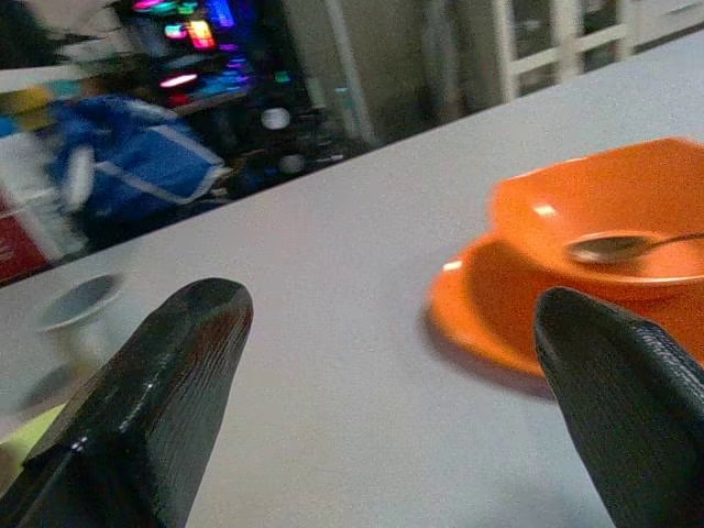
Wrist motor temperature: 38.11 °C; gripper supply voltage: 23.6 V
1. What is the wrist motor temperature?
The wrist motor temperature is 38.11 °C.
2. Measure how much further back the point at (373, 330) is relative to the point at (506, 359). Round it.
0.07 meters.
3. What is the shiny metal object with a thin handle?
A spoon
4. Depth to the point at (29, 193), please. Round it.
0.75 meters.
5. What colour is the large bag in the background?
Blue with white stripes
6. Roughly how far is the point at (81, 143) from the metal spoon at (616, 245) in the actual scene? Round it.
0.84 meters.
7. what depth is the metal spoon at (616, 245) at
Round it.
0.34 meters.
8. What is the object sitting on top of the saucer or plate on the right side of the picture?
An orange bowl
